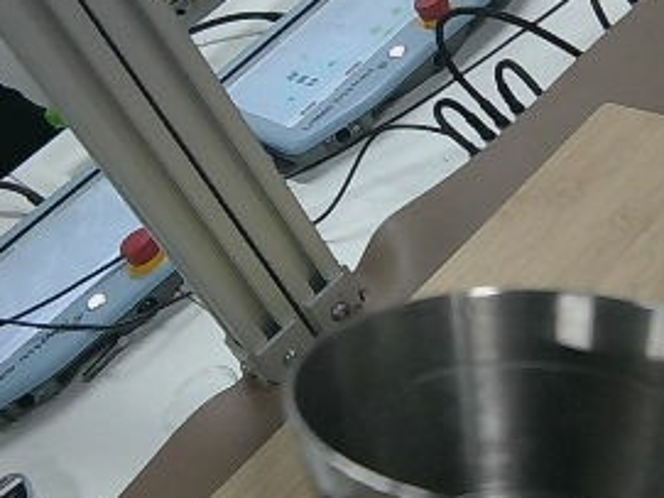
farther-by point (37, 199) vs point (18, 432) ... 9 in
farther-by point (77, 207) vs point (554, 310) ... 31 in
farther-by point (503, 150) vs point (270, 479) ... 5 in
point (287, 11) depth (from camera) ... 47 in
line length point (270, 479) to point (77, 207) ... 22 in
